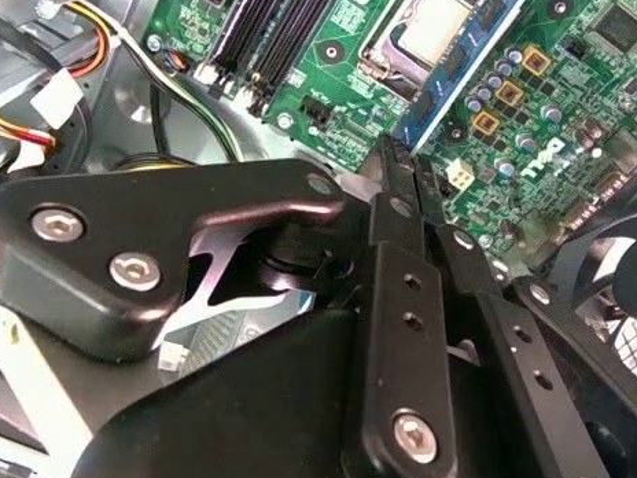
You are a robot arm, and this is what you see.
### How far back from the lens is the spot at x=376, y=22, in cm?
24.2 centimetres

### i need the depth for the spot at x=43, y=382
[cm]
7.4 centimetres

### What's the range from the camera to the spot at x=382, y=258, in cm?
9.8 centimetres

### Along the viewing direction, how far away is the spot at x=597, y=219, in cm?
23.7 centimetres

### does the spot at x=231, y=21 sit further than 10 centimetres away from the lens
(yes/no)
yes

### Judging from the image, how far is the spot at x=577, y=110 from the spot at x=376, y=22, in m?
0.110 metres

